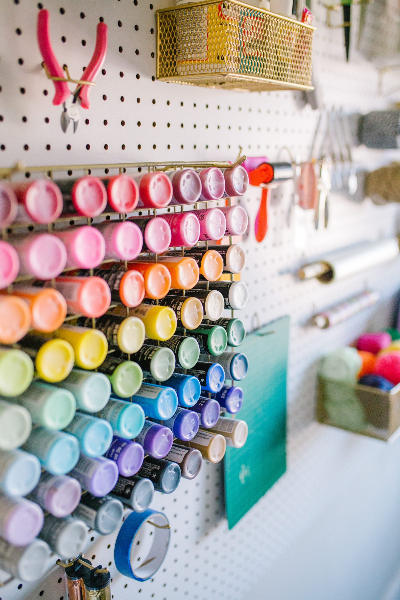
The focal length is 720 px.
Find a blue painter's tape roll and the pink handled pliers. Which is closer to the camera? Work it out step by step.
Blue painter's tape roll: pixel (147, 546), depth: about 92.8 cm
Pink handled pliers: pixel (57, 71), depth: about 68.5 cm
Compare the depths: 68.5 < 92.8
Closer: pink handled pliers
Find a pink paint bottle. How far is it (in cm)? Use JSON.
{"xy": [39, 254], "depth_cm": 63.4}
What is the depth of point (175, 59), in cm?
84.1
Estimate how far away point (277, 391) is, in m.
1.207
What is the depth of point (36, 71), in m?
0.727
